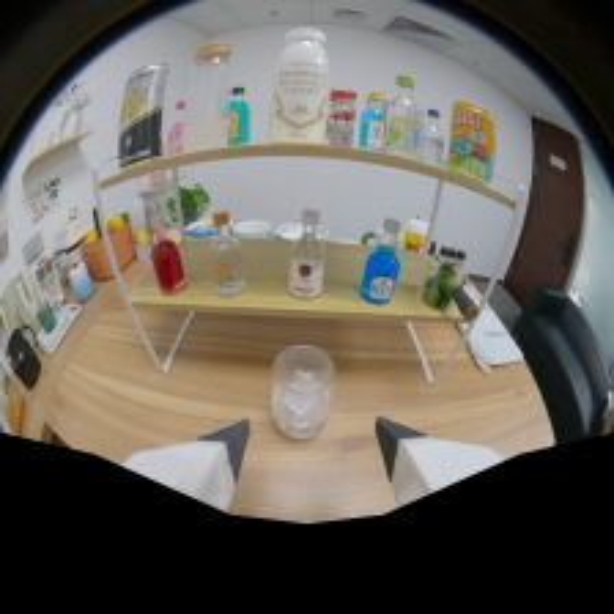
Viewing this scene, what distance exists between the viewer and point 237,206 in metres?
1.884

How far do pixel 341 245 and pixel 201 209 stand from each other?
3.984 ft

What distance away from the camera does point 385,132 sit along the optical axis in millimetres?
166

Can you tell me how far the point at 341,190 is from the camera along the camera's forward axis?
71.13 inches

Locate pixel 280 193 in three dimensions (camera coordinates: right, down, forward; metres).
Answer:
(-0.218, -0.962, 1.826)

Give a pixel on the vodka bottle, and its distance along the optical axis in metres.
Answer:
(308, 261), 0.245 metres

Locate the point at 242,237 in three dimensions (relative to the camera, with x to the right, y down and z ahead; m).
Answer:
(-0.174, -0.194, 0.612)

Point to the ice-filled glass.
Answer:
[302,390]

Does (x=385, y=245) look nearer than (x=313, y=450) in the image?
Yes

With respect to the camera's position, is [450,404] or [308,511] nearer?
[308,511]

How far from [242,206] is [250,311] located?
191.3 centimetres

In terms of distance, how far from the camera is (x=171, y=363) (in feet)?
1.231

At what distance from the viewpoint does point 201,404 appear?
1.054 ft

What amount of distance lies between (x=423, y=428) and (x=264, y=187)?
1982 mm

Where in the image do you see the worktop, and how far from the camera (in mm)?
(165, 398), 318 mm

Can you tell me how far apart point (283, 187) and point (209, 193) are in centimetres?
65.4

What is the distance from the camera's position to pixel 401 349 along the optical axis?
0.436 metres

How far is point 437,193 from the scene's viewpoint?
0.343m

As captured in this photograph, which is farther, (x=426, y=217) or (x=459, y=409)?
(x=426, y=217)

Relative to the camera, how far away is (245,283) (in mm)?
286
